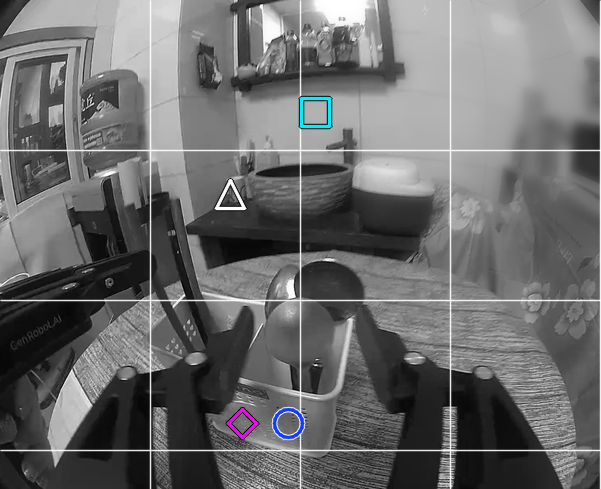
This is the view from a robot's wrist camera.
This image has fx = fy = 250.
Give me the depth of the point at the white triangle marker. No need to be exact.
105 centimeters.
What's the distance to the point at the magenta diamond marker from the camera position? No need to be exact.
18 centimeters.
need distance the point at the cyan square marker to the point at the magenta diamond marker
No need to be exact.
110 centimeters.
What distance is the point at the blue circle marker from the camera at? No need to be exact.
14 centimeters.
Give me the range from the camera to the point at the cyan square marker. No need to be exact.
98 centimeters.
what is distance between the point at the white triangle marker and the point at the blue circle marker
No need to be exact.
102 centimeters.
